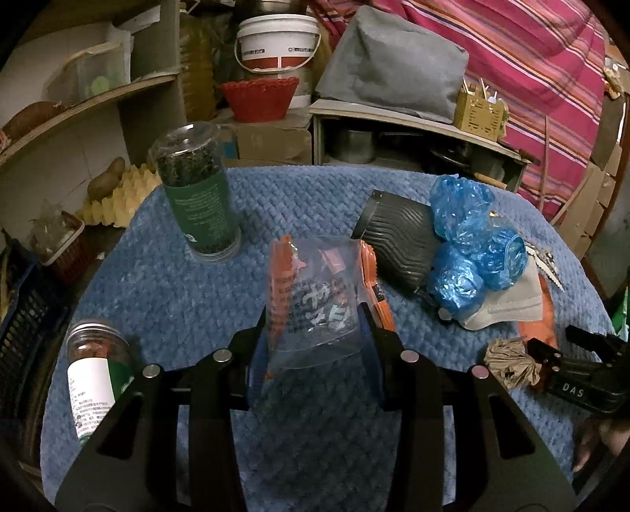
### Who's farther from the camera here, the spot at (473,130) or the spot at (298,401)?
The spot at (473,130).

### Depth of the spot at (412,223) from the viewer?
17.7 cm.

### Give me the depth of the spot at (504,311).
14.3 cm.

### Depth to the spot at (468,297), please.
13.4 cm.

### Guess how far the spot at (323,358) is from the lens.
11.3 cm.

